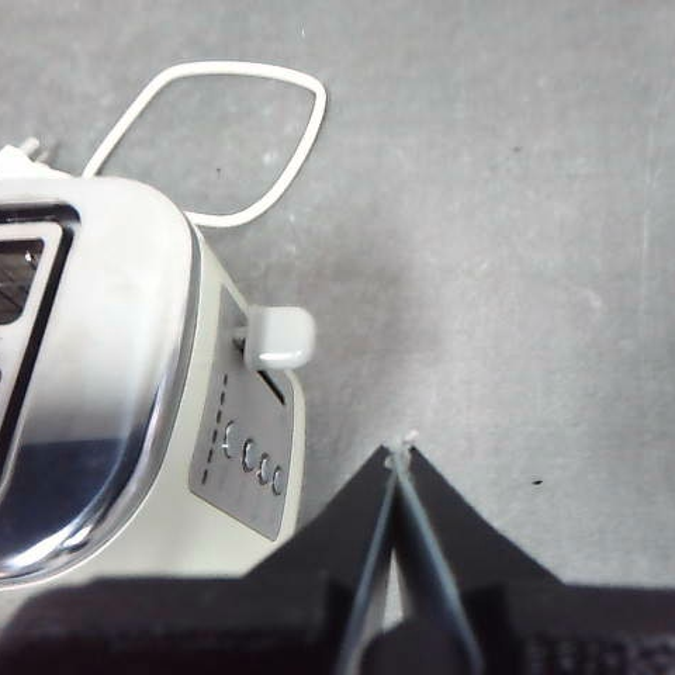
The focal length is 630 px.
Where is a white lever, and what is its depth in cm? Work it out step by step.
Position in the image: (280, 339)
Endpoints: (245, 337), (315, 339)
Size in the image = √((315 − 245)² + (339 − 337)²) = 70 px
Physical size ≈ 2.9 cm
Distance from the camera = focal length × physical size ÷ size in the image = 630 × 2.9 ÷ 70 = 26.1 cm
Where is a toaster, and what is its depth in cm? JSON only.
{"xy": [75, 408], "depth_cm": 20.2}
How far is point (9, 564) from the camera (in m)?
0.184
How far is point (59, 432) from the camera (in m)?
0.199
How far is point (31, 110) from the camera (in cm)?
55.2
